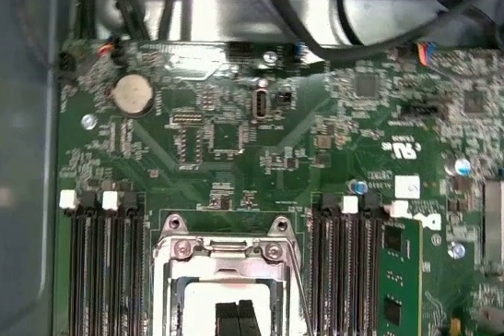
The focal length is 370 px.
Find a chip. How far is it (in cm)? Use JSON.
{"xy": [393, 242], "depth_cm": 17.4}
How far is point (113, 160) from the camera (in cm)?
19.2
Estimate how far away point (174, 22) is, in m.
0.210
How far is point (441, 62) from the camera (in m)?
0.194
